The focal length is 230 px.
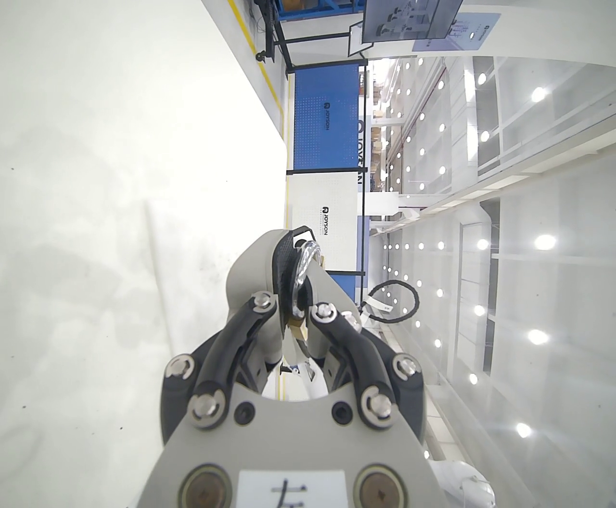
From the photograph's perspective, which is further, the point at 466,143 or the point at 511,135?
the point at 466,143

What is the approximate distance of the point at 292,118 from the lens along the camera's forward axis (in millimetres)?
3189

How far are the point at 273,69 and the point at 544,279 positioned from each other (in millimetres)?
4802

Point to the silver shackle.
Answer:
(304, 262)

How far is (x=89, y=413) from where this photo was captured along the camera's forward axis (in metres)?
0.178

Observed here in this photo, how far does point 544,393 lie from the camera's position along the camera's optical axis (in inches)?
122.52

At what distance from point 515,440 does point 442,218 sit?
14.992 ft

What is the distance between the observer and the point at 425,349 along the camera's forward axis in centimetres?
597.2

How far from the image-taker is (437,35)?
1.977 m

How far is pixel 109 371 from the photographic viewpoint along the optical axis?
0.197 m

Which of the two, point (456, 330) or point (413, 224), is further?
point (413, 224)

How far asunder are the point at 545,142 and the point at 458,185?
164.0cm

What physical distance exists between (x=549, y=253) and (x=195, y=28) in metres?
4.869

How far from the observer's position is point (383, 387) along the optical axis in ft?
0.238

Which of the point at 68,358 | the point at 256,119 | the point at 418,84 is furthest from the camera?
the point at 418,84

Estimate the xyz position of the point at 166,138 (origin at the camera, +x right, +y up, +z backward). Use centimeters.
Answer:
(-14.5, 12.6, -24.5)

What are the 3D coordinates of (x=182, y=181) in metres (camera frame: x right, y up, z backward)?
(-0.143, 0.089, -0.277)

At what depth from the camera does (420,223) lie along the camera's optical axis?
20.973 feet
